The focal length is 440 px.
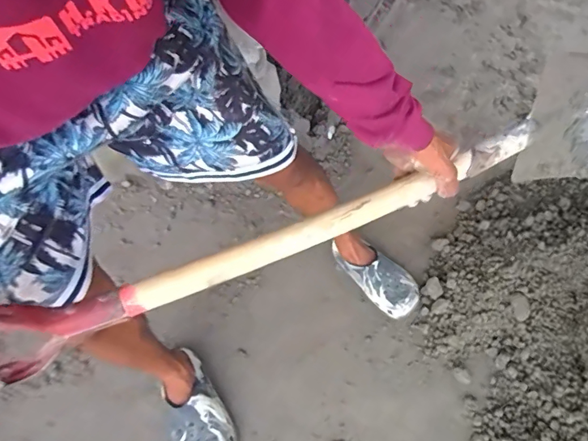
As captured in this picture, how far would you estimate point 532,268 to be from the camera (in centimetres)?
88.8

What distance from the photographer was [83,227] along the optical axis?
1.998ft

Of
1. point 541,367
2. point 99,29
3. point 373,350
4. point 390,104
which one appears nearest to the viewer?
point 99,29

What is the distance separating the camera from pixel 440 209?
1189 millimetres

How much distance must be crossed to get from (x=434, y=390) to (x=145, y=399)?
0.65 meters

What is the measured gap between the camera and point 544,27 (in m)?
1.56

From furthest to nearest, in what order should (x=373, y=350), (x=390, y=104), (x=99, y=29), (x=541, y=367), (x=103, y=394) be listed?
1. (x=103, y=394)
2. (x=373, y=350)
3. (x=541, y=367)
4. (x=390, y=104)
5. (x=99, y=29)

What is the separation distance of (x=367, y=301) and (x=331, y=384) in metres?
0.21

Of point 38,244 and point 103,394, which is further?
point 103,394

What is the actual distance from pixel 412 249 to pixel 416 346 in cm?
27.0

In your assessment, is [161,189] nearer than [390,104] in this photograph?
No

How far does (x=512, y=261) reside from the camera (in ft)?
3.02

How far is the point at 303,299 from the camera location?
1.12 metres

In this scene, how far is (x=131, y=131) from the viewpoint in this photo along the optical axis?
58.6 cm

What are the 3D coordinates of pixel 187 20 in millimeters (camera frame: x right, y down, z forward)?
(-116, -225, 506)

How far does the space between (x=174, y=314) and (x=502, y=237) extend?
811 millimetres

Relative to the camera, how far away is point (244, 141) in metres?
0.64

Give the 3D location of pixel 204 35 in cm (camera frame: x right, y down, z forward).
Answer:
(-10.2, -21.9, 53.1)

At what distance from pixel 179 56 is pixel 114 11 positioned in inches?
10.31

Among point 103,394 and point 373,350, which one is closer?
point 373,350

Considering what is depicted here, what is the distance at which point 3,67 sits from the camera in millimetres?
257

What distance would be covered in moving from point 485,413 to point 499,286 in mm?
260

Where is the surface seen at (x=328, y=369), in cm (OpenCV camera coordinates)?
(8.5, 33.1, 99.4)
